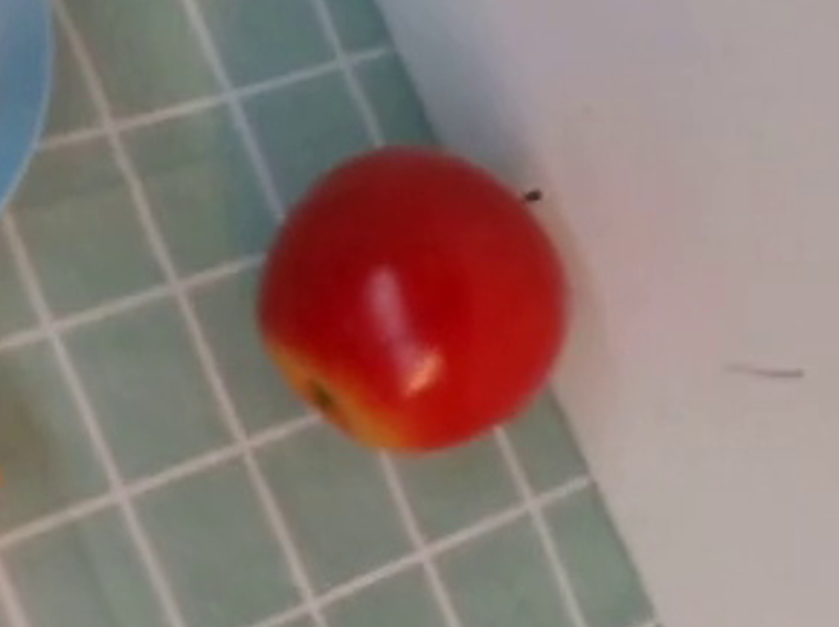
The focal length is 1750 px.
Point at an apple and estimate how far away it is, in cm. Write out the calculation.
Position in the image: (410, 285)
Endpoints: (308, 193), (521, 407)
Size in the image = √((521 − 308)² + (407 − 193)²) = 302 px
Real size ≈ 8.1 cm
Depth = focal length × real size ÷ size in the image = 1750 × 8.1 ÷ 302 = 46.9 cm
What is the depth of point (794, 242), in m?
0.430
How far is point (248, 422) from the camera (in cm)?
49.1
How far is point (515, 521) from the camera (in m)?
0.523
